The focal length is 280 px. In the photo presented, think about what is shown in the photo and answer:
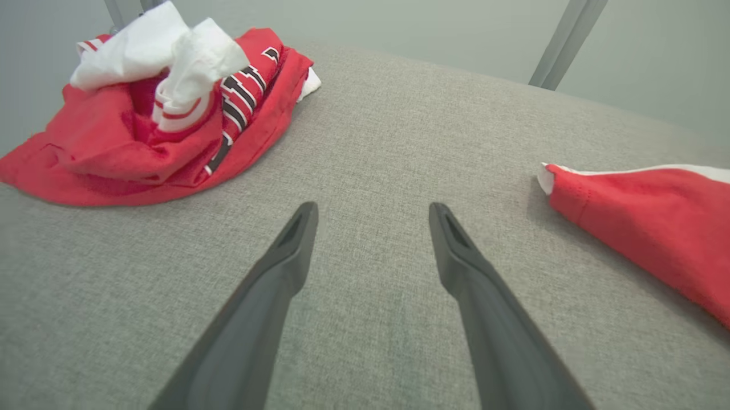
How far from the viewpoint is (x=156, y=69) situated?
0.143m

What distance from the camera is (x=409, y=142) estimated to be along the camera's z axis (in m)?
0.221

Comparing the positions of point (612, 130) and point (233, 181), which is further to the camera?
point (612, 130)

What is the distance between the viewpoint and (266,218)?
0.163 metres

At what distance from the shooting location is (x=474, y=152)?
0.221 metres

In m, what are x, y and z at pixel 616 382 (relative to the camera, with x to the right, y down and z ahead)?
(0.118, 0.089, 0.123)

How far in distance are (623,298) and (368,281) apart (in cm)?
14.2

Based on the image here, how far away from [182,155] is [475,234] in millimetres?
173

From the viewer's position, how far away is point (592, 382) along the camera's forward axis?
12.3cm

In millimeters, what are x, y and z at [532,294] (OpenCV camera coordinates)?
(89, 54, 147)

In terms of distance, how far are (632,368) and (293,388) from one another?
0.527ft

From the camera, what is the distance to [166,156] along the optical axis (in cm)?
14.6

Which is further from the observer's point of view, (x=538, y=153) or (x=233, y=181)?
(x=538, y=153)

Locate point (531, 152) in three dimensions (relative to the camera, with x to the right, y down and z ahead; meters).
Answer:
(0.137, -0.035, 0.229)

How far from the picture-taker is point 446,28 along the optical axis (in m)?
0.598

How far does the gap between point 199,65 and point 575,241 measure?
233 millimetres

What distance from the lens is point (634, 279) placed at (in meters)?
0.157

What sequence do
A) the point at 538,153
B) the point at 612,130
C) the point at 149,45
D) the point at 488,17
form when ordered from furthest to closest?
the point at 488,17 → the point at 612,130 → the point at 538,153 → the point at 149,45

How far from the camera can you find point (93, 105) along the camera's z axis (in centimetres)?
15.7

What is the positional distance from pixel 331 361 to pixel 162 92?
6.11 inches

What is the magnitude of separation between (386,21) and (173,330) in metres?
0.681

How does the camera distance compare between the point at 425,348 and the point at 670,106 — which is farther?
the point at 670,106

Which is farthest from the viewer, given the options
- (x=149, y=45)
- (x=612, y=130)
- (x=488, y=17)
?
(x=488, y=17)
